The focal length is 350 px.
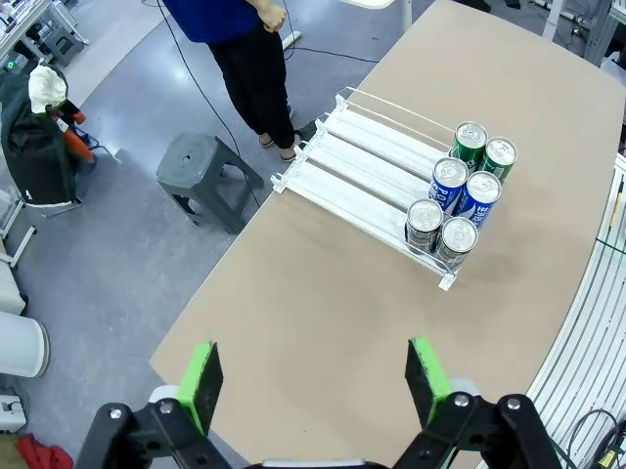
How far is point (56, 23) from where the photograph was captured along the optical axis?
2807mm

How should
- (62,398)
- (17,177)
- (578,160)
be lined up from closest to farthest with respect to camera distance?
(578,160) < (17,177) < (62,398)

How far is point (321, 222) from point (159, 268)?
133.0cm

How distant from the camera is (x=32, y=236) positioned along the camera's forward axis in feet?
6.521

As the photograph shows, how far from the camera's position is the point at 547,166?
1.935 feet

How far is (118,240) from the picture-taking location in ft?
5.899

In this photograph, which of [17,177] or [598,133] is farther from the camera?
[17,177]

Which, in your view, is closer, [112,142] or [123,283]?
[123,283]

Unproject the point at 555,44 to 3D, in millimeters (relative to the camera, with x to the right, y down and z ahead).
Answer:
(642, -517, 683)

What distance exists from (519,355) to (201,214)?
1.571 metres

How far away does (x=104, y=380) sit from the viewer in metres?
1.515

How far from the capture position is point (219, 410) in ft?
1.862

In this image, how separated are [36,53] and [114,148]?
2.252 metres

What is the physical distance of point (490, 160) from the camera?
1.562ft

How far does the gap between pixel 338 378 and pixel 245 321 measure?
0.640ft

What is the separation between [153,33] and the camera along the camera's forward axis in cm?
254.8

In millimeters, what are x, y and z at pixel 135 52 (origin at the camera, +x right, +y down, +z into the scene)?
(-1562, -1613, 2497)

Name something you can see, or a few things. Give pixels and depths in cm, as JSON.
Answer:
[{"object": "grey plastic stool", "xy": [201, 171], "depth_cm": 132.3}]
